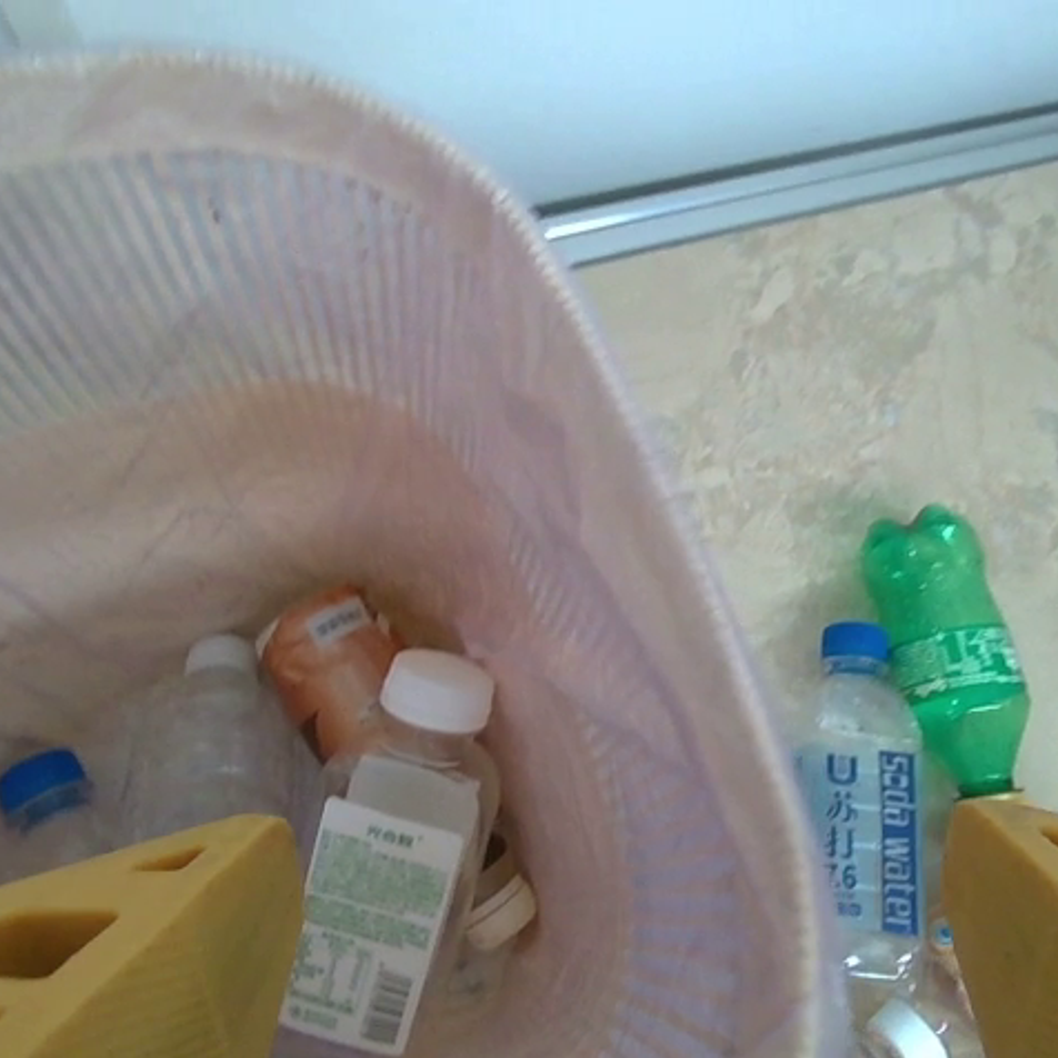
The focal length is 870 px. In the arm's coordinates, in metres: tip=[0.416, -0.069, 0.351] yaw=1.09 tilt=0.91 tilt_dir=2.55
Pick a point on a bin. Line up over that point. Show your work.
Bin: at (572, 290)
Spot straight below the gripper: (515, 918)
Gap right in the picture ≈ -0.004 m
Gap up in the picture ≈ 0.101 m
Picture right, in the arm's axes = (cos(yaw), sin(yaw)) = (cos(1.09), sin(1.09)) = (0.462, 0.887)
Picture up, in the arm's axes = (-sin(yaw), cos(yaw)) = (-0.887, 0.462)
Move = gap right · picture right + gap up · picture up = -0.004 · (0.462, 0.887) + 0.101 · (-0.887, 0.462) = (-0.091, 0.043) m
Goal = tip + move = (0.416, -0.069) + (-0.091, 0.043) = (0.325, -0.026) m
Distance to move = √((-0.091)² + 0.043²) = 0.101 m
Lined up before moving (within 0.02 m)? 0.101 ≥ 0.02, so no
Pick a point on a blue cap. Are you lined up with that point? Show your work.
Blue cap: at (43, 783)
Spot straight below the gripper: (515, 918)
Gap right in the picture ≈ -0.200 m
Gap up in the picture ≈ 0.049 m
Picture right, in the arm's axes = (cos(yaw), sin(yaw)) = (cos(1.09), sin(1.09)) = (0.462, 0.887)
Picture up, in the arm's axes = (-sin(yaw), cos(yaw)) = (-0.887, 0.462)
Move = gap right · picture right + gap up · picture up = -0.200 · (0.462, 0.887) + 0.049 · (-0.887, 0.462) = (-0.136, -0.155) m
Goal = tip + move = (0.416, -0.069) + (-0.136, -0.155) = (0.280, -0.224) m
Distance to move = √((-0.136)² + (-0.155)²) = 0.206 m
Lined up (within 0.02 m)? 0.206 ≥ 0.02, so no
